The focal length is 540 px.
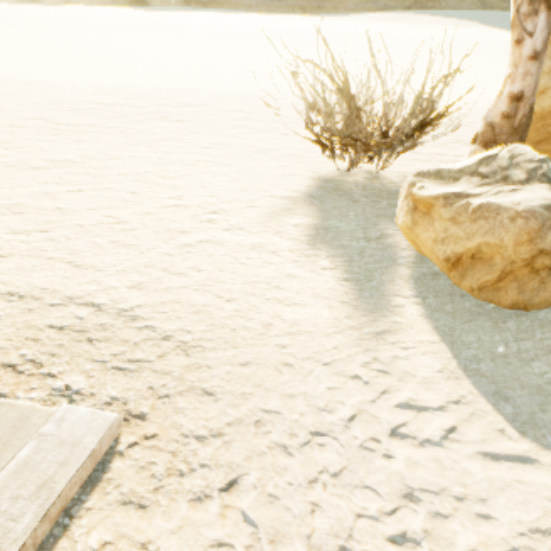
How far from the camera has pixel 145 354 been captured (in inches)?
88.4

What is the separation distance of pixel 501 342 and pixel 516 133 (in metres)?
2.21

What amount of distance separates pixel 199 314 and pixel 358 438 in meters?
1.07

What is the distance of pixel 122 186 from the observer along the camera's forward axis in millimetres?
4436

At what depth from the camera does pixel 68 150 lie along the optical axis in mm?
5427

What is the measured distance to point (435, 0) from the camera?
3134 inches

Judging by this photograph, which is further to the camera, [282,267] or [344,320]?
[282,267]

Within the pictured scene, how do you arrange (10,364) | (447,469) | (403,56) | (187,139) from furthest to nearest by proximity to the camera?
(403,56), (187,139), (10,364), (447,469)

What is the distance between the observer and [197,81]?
35.9ft

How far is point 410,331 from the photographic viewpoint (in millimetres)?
2538

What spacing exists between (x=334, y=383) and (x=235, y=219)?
77.0 inches

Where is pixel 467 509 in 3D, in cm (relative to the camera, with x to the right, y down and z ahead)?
(58, 71, 157)

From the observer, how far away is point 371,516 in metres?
1.53

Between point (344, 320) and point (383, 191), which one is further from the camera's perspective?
point (383, 191)

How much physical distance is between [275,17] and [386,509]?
85.3 metres

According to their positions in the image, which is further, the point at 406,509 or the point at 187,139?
the point at 187,139

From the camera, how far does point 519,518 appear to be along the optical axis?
1552mm

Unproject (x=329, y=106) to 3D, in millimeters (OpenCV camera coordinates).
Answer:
(417, -1283, 4395)

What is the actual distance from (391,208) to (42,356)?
9.46 ft

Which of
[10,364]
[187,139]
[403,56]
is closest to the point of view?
[10,364]

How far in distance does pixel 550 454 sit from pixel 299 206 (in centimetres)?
272

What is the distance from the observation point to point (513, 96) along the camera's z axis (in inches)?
155

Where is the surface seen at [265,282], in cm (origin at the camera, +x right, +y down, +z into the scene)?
(-6, 5, 294)
